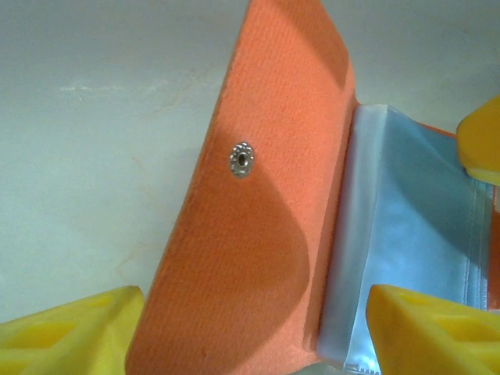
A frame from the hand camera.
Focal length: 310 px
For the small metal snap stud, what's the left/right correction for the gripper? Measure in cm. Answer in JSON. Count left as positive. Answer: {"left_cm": 0.4}
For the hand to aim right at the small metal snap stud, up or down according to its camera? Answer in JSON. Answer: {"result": "up"}
